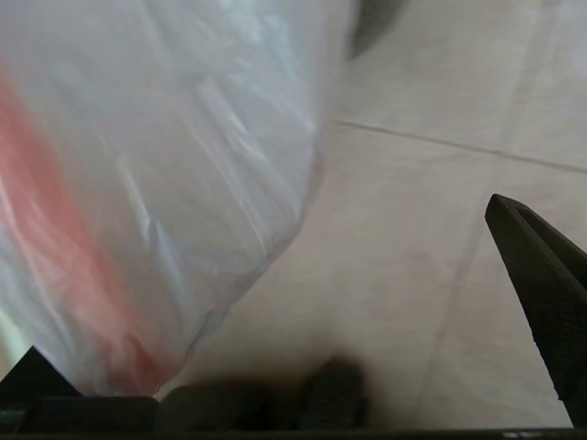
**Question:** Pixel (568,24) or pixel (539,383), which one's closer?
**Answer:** pixel (568,24)

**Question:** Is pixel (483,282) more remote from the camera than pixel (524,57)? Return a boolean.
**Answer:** True

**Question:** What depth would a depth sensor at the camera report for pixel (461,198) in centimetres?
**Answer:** 38.8

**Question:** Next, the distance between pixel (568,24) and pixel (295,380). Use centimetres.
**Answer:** 48.8

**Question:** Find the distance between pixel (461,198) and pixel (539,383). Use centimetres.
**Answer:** 21.9

